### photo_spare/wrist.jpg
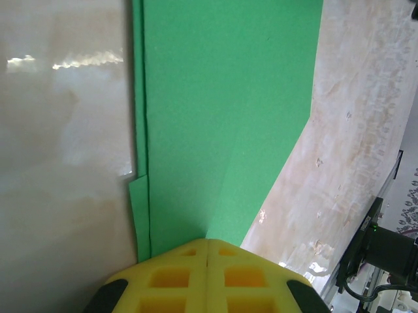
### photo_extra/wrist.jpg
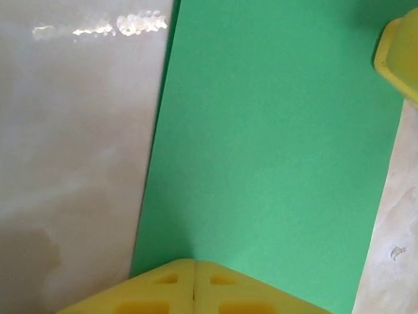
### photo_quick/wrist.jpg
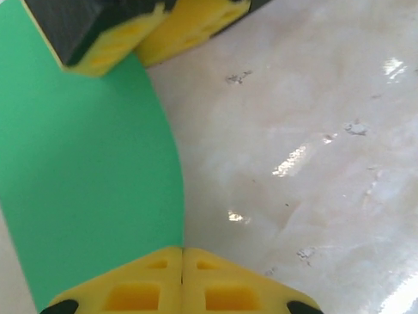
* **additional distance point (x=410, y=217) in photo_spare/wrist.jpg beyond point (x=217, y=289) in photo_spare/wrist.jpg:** 22 inches
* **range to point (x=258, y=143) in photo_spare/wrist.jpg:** 4 inches
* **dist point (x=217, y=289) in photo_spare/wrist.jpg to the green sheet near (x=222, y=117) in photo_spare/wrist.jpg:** 2 inches
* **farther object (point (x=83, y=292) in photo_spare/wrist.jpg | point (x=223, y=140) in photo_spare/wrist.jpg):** point (x=223, y=140) in photo_spare/wrist.jpg
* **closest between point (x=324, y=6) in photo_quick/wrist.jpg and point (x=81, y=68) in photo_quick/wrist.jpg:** point (x=81, y=68) in photo_quick/wrist.jpg
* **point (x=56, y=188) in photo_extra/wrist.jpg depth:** 3 inches
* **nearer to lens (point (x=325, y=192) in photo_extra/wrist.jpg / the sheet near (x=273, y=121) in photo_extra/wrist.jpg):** the sheet near (x=273, y=121) in photo_extra/wrist.jpg
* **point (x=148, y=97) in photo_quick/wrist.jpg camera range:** 6 inches
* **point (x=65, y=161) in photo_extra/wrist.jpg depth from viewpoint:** 3 inches
